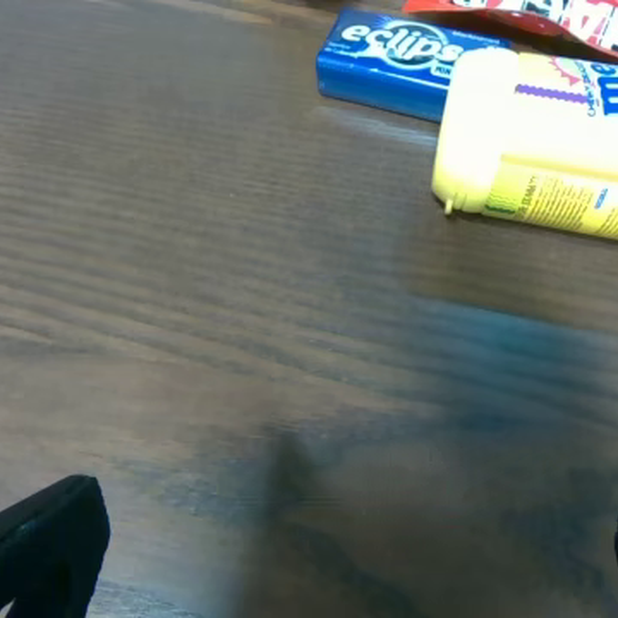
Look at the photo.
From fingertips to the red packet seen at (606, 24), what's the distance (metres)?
0.246

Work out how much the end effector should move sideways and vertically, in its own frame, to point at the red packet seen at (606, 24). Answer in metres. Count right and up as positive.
0.110, 0.078

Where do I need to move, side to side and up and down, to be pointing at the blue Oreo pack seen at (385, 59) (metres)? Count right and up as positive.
0.011, 0.064

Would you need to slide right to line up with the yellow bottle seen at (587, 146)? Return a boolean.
true

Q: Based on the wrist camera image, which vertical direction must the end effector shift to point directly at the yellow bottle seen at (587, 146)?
up

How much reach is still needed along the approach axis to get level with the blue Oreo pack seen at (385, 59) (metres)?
0.181

